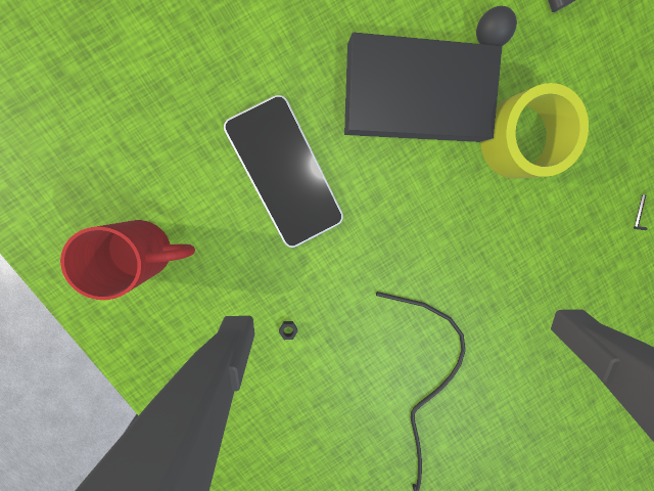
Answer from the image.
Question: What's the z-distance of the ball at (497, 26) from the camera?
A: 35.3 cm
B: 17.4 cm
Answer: A

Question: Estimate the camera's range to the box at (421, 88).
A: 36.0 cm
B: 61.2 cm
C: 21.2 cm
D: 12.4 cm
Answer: A

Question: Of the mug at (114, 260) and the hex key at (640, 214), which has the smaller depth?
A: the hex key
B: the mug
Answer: B

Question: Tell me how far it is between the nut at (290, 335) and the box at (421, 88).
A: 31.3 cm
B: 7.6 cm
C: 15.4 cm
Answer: A

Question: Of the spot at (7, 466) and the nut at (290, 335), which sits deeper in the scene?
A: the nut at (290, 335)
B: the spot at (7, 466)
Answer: B

